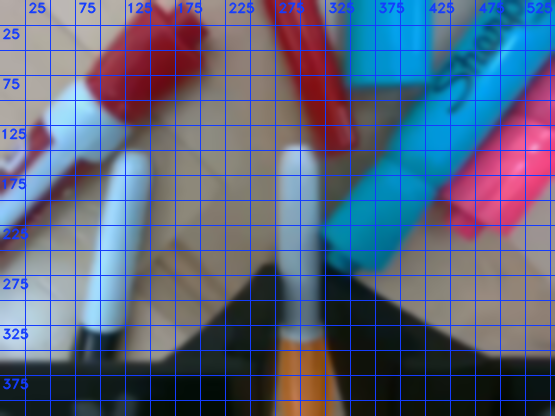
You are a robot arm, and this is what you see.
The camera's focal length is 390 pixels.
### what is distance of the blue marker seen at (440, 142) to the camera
8 cm

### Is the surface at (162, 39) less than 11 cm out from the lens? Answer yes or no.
Yes

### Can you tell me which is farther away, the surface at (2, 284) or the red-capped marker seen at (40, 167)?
The surface at (2, 284)

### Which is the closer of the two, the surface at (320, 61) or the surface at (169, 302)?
The surface at (320, 61)

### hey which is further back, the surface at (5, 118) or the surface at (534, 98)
The surface at (5, 118)

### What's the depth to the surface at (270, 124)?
10 cm

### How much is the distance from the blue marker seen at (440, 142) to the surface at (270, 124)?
4 cm

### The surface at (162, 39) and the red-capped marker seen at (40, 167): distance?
4 cm

